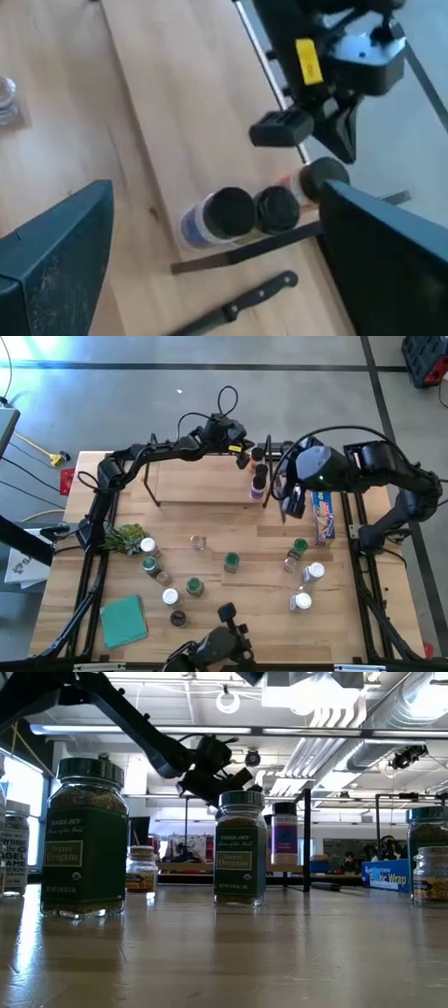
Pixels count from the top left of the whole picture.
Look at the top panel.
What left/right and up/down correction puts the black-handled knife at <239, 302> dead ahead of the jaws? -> Right 5.7 cm, then down 30.3 cm.
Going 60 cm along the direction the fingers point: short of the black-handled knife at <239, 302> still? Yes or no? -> No.
